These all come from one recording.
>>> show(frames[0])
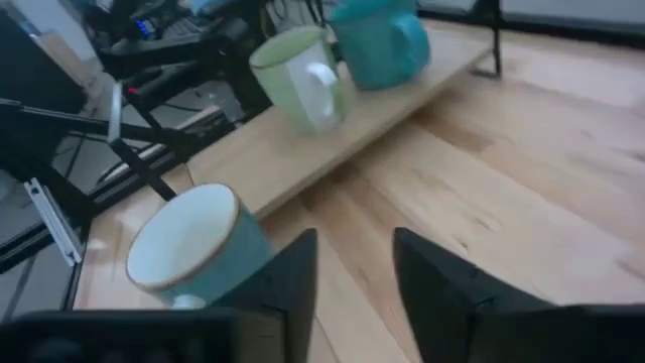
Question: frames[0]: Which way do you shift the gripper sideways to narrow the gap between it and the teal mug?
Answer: left

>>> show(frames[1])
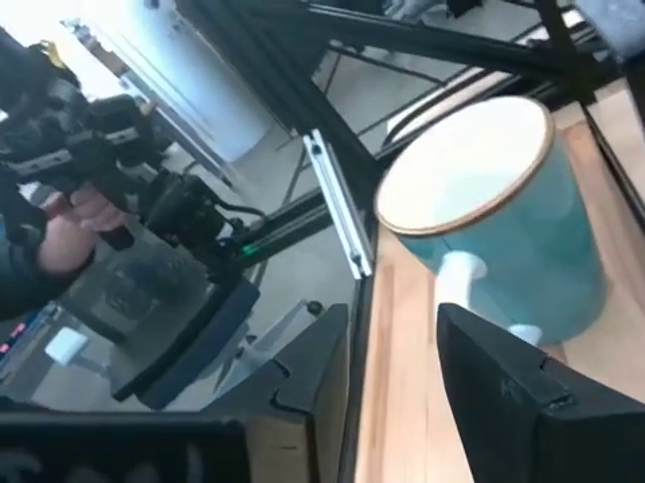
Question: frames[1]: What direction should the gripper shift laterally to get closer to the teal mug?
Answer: right

